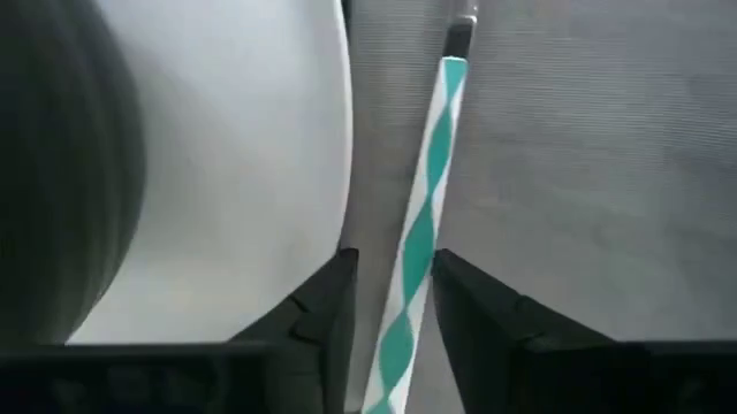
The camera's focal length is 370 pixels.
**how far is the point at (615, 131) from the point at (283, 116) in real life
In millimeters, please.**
About 91 mm, straight-line.

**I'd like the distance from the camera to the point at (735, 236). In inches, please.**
Approximately 3.8 in.

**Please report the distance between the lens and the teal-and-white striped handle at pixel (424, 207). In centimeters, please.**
Approximately 11.2 cm.

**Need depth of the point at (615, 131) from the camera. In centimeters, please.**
9.5 cm or so.

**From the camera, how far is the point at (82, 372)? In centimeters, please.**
Somewhere near 3.3 cm.

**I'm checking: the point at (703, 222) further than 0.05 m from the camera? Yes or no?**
yes

